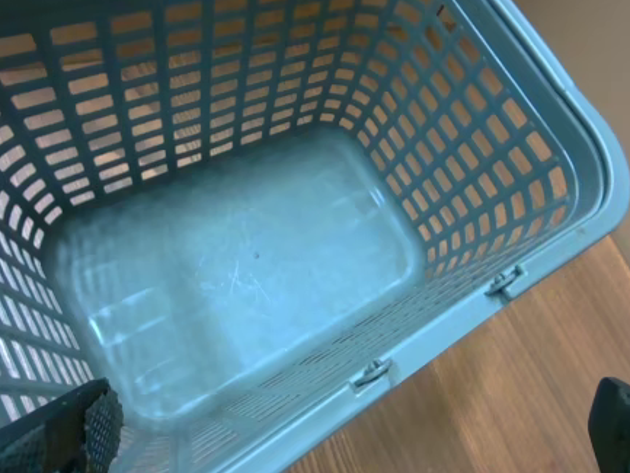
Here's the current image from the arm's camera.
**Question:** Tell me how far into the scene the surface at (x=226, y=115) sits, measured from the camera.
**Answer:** Its depth is about 46.6 centimeters.

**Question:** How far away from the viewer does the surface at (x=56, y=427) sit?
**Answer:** Somewhere near 8.0 centimeters.

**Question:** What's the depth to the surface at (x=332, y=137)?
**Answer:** About 57.2 centimeters.

